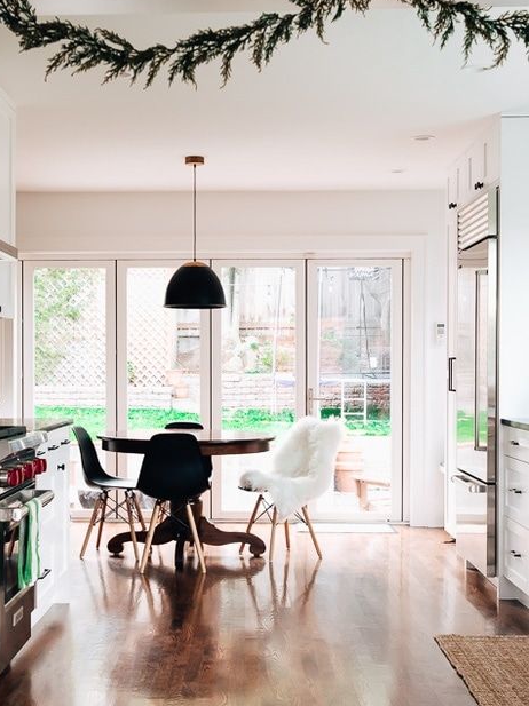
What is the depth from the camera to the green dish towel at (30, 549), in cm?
384.8
